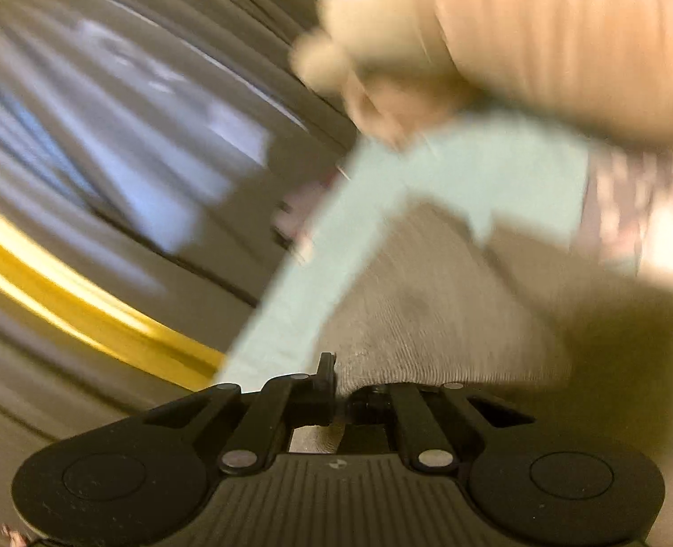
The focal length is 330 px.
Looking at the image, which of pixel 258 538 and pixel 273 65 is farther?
pixel 273 65

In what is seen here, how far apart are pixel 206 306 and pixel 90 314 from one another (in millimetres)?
456

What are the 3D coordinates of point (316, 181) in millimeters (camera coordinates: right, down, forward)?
(-74, -338, 1204)

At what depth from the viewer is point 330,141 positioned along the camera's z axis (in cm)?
119.8

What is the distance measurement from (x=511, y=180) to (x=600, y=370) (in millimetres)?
163

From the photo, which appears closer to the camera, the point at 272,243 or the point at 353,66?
the point at 353,66

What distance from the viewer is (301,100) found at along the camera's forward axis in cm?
110.8

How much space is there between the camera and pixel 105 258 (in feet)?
3.002

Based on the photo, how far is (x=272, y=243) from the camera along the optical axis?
121.3cm

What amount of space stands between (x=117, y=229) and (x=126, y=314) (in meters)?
0.302

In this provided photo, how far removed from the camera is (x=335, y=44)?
10.43 inches

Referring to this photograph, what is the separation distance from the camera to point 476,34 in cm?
17.8

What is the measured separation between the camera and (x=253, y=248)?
1182 mm

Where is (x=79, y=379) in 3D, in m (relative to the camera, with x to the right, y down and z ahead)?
(-0.984, 0.395, 0.952)

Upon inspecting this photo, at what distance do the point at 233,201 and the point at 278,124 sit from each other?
324mm

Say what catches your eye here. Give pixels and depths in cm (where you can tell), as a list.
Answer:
- mottled pink-and-white fabric (637, 213)
- pants (427, 320)
- mint cloth (459, 177): 28.0 cm
- yellow band (66, 302)

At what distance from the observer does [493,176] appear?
0.803 feet

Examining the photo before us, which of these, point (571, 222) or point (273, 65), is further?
point (273, 65)
